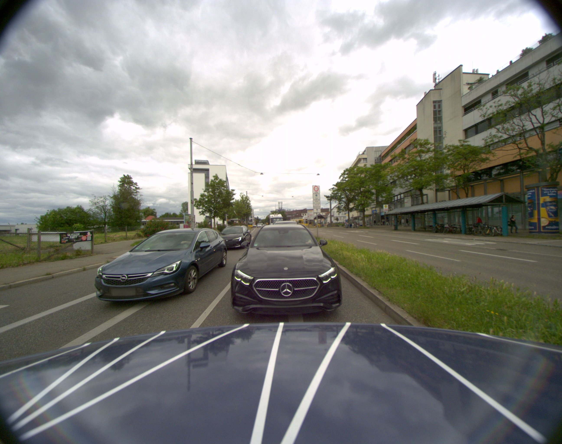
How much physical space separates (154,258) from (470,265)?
10.6 metres

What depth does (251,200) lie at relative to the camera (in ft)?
184

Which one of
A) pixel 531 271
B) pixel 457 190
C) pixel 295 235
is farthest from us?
pixel 457 190

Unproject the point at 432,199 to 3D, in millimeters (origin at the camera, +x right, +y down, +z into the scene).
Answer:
(26957, -4497, 35512)

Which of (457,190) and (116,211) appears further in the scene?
(116,211)

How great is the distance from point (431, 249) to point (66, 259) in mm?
19180

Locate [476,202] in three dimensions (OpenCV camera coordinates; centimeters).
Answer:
(1721, -190, 1749)

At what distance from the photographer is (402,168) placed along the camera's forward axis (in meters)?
32.4

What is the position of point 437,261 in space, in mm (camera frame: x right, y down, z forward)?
(6386, 1545, 8105)

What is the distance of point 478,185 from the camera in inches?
1071

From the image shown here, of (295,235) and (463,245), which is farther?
(463,245)

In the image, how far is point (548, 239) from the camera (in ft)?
47.1

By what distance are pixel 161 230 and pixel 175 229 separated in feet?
4.03

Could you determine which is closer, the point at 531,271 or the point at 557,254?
the point at 531,271

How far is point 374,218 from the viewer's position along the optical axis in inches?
2325

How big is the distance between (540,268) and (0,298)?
16.5 m

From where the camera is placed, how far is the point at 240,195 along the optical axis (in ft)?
185

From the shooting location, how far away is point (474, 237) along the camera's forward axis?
17440 millimetres

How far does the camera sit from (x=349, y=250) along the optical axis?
9.13m

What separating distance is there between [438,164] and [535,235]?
15.1 m

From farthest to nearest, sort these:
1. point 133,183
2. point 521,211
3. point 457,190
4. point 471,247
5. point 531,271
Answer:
point 133,183 > point 457,190 > point 521,211 > point 471,247 > point 531,271

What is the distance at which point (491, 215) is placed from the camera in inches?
1021

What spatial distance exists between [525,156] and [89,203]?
70289mm
